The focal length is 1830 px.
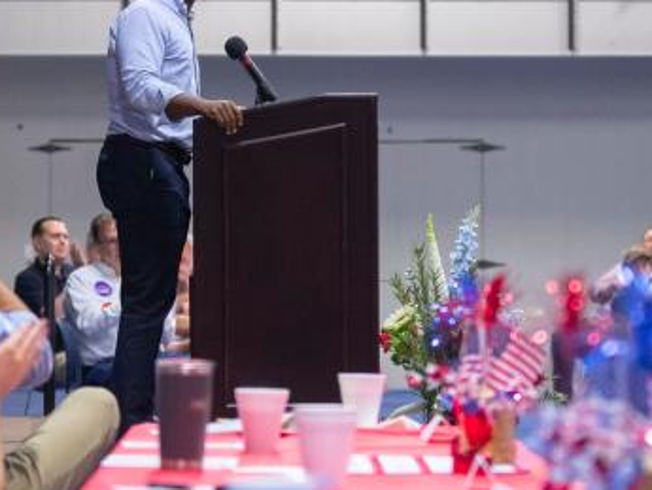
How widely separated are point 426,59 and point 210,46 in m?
1.60

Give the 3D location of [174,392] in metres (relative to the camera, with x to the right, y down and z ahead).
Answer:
(-0.19, 0.19, 2.34)

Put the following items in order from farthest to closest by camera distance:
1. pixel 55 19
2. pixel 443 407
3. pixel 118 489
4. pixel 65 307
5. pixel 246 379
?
pixel 55 19 → pixel 65 307 → pixel 246 379 → pixel 443 407 → pixel 118 489

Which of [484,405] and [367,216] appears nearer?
[484,405]

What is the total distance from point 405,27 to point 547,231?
193cm

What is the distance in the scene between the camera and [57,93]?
43.1ft

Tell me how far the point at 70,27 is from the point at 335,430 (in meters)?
10.8

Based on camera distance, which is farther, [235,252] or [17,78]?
[17,78]

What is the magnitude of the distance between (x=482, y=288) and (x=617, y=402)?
896mm

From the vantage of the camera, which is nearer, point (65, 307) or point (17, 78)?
point (65, 307)

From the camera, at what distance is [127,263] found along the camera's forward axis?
13.8ft

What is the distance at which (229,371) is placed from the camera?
3.65 meters

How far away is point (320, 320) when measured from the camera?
11.7ft

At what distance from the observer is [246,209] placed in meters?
3.70

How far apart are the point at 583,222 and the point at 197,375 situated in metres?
11.4

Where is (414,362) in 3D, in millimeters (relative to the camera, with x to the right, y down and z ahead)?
(160, 212, 3318)

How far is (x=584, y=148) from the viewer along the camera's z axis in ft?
44.3

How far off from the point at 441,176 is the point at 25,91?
3093mm

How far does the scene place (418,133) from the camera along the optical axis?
13.4m

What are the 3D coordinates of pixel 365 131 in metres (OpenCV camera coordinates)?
(0.07, -0.21, 3.44)

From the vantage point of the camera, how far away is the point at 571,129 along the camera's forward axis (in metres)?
13.5

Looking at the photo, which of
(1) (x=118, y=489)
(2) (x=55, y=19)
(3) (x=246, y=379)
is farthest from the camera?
(2) (x=55, y=19)

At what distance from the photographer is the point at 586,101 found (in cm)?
1349
